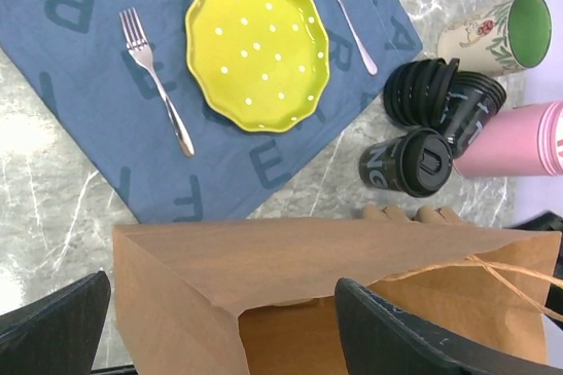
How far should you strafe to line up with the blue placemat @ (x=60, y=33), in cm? 17.7 centimeters to the left, approximately.
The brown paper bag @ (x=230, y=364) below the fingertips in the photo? Yes.
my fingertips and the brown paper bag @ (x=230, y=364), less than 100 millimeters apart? Yes
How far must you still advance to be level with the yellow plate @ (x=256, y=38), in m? About 0.418 meters, forward only.
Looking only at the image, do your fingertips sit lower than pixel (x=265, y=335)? No.
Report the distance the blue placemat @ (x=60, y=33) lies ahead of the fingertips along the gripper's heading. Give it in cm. 33.1 centimeters ahead.
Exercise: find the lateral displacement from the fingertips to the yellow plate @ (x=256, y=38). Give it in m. Probably 0.025 meters to the right.
